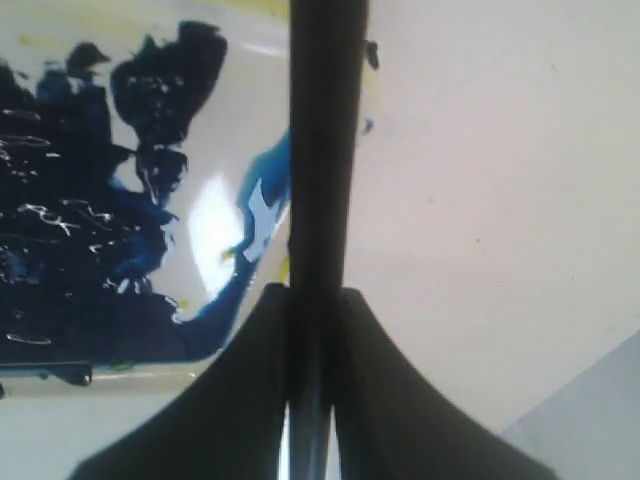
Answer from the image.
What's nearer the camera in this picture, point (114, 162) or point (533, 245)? Point (114, 162)
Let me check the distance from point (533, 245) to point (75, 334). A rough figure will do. 221 mm
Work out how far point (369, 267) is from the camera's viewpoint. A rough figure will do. 232 mm
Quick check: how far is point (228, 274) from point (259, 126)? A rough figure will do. 72 mm
